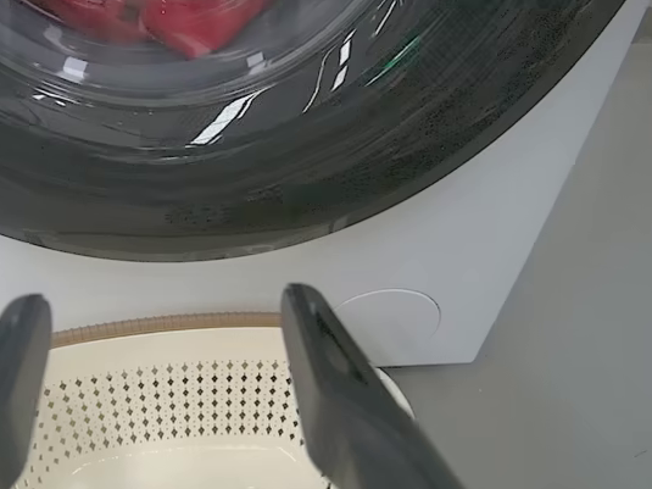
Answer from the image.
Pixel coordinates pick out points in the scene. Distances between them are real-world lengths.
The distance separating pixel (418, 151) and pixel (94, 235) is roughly 7 inches.
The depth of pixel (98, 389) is 18 inches.
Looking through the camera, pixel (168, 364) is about 18 inches away.
